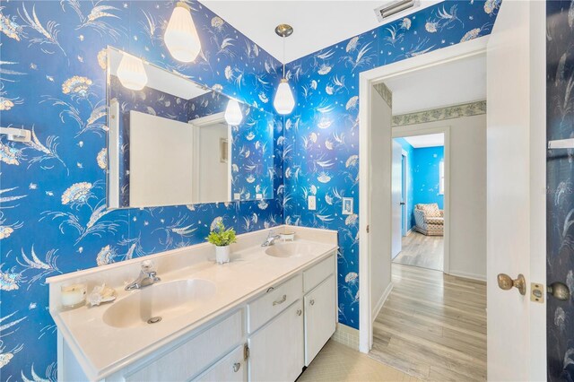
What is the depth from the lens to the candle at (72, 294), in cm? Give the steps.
Opposite edges: (60, 296), (86, 296)
Real size across the line of sight ≈ 10.1 cm
Size in the image = 86 - 60 = 26 px
Focal length ≈ 230 px
Depth = focal length · real size / size in the image = 230 · 10.1 / 26 = 89.3 cm
